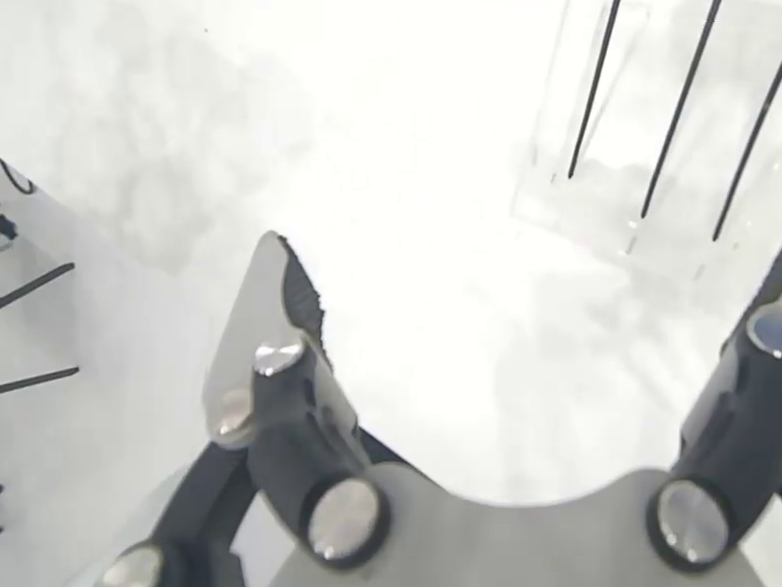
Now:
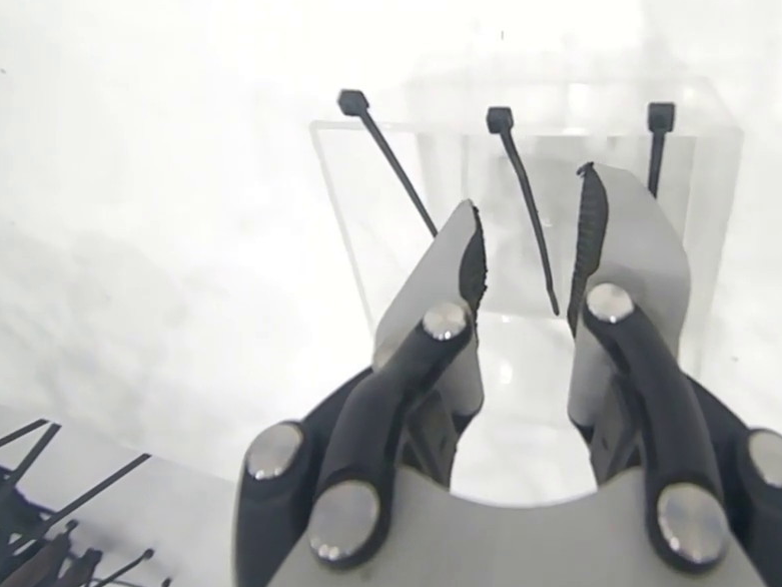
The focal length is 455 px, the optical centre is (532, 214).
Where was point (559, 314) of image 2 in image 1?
[646, 215]
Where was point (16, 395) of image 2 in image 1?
[84, 195]
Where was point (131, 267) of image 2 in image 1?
[287, 94]
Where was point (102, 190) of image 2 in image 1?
[307, 21]
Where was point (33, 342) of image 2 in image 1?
[142, 144]
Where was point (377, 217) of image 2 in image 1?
[531, 97]
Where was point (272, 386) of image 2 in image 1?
[346, 237]
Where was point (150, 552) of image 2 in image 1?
out of view
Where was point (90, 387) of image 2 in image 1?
[165, 202]
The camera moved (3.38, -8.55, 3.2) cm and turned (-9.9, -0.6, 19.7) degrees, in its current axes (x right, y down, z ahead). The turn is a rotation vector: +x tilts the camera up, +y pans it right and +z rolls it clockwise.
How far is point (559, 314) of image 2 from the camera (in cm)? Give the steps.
In image 1: (646, 215)
Lens distortion: small
With the camera's turn undone = (646, 215) rotated by (9.9, 0.6, -19.7) degrees = (633, 96)
Disparity in y = 96 - 314 = -218 px
Pixels from centre = 96 - 214 = -118 px
Depth = (focal length * move down - pixels from centre * move ahead) / disparity = (455 * (-8.55) - (-118) * 3.2) / (-218) = (-3890.25 - (-377.6)) / (-218) = -3512.65 / (-218) = 16.1 cm
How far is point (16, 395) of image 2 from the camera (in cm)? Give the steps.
In image 1: (84, 195)
Lens distortion: too large to triangulate
Depth ≈ 32.0 cm
